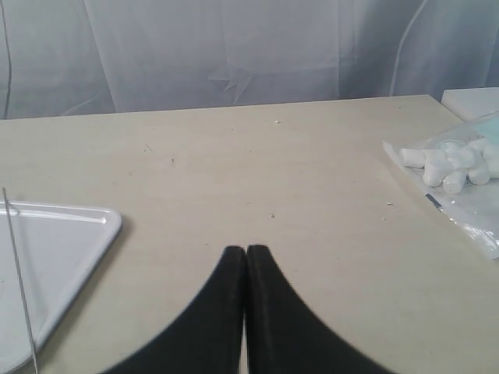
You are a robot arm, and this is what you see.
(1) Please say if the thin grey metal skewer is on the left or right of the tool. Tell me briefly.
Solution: My answer: left.
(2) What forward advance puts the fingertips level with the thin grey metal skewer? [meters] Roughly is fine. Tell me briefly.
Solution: 0.12 m forward.
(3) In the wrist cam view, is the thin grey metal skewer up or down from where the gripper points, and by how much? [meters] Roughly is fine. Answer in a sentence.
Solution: Move 0.16 m down.
